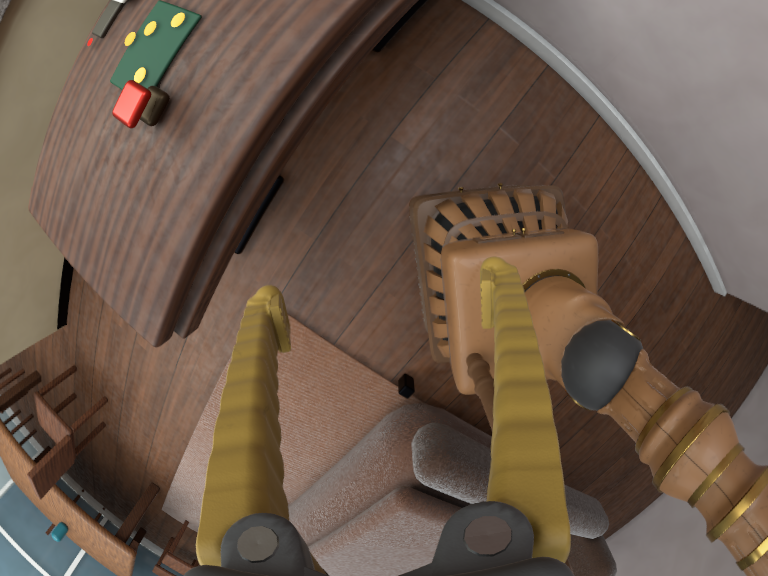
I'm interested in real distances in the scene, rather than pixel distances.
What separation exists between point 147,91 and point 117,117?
8.2 cm

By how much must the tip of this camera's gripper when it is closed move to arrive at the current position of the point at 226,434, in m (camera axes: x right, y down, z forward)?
(-0.049, 0.040, -0.147)

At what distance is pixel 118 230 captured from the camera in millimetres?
552

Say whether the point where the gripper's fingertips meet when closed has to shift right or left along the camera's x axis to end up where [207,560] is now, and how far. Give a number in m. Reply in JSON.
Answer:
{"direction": "left", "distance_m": 0.038}

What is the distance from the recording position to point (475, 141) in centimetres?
119.0

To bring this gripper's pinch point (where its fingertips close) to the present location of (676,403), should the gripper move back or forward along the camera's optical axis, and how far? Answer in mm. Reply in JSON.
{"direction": "forward", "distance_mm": 32}

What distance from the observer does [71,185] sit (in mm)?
519

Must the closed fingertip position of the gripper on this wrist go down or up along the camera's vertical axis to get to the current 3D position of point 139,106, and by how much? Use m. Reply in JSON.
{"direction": "up", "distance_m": 0.328}

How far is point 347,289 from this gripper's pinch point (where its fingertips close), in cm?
117.1

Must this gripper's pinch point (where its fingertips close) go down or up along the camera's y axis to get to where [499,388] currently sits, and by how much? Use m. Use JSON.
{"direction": "down", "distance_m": 0.027}

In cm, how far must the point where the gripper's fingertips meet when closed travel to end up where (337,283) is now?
117.1

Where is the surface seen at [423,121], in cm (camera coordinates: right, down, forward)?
(15.9, -66.8, 117.5)

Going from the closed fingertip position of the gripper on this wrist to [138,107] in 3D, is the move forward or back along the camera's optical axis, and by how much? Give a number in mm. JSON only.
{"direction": "forward", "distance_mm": 160}

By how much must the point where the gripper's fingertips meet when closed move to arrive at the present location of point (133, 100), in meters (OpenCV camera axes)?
(-0.446, -0.341, 0.152)

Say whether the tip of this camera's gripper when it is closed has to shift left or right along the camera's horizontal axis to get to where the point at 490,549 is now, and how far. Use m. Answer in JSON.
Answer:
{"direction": "right", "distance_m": 0.020}

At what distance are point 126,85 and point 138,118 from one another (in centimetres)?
7.9

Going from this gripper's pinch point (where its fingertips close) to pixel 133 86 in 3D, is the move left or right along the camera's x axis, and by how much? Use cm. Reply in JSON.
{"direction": "left", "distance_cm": 45.1}

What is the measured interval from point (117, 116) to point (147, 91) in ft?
0.267

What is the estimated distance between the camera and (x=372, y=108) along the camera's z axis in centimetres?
116.6

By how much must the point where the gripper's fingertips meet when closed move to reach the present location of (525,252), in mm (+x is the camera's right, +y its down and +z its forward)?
(290, -79, 381)
